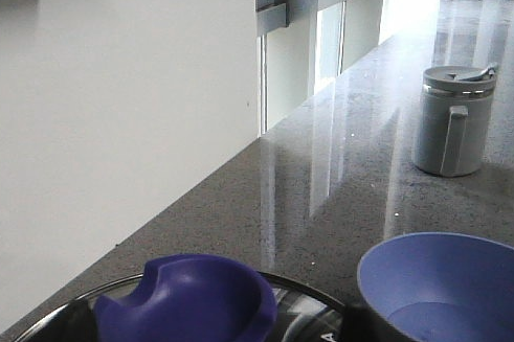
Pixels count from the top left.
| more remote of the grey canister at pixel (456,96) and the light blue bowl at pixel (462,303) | The grey canister |
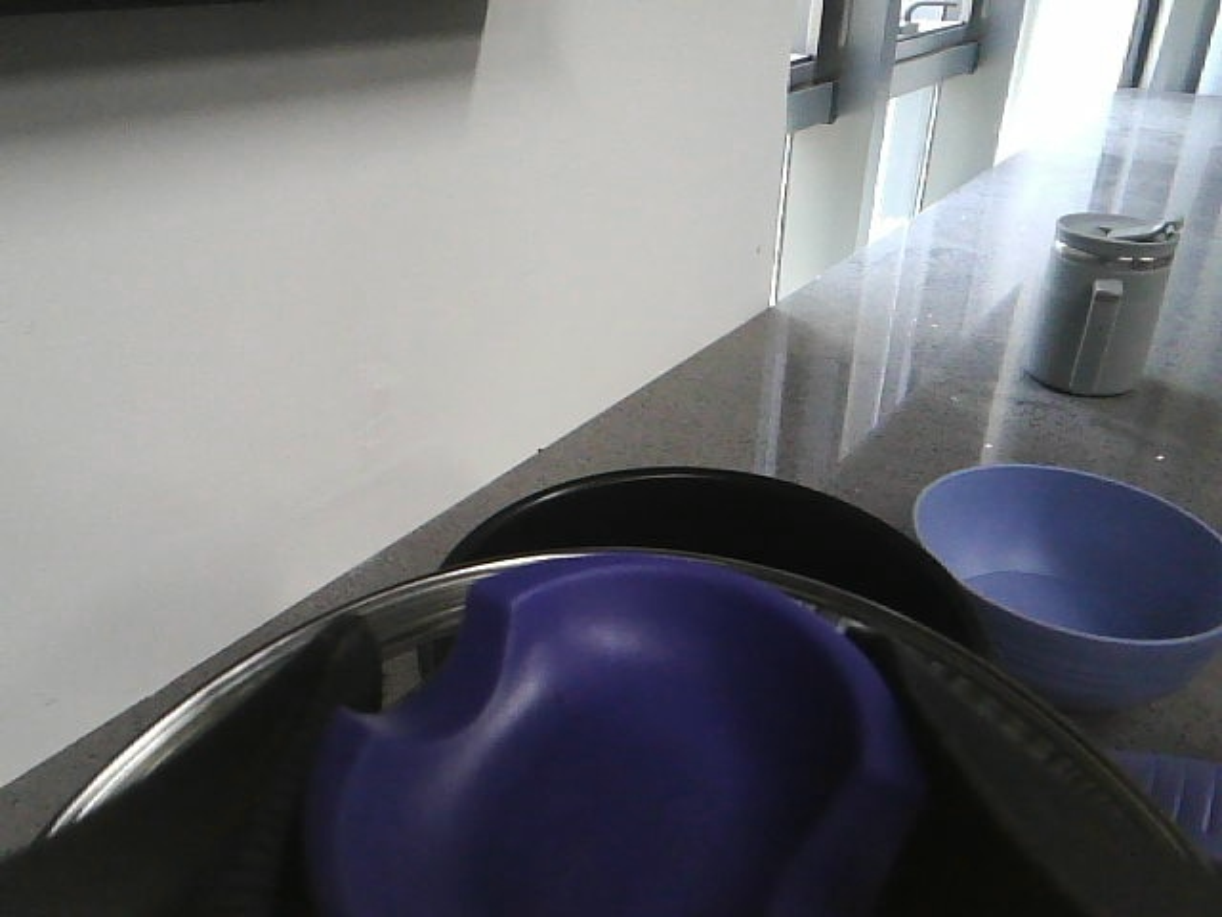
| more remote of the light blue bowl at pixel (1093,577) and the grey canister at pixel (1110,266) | The grey canister |
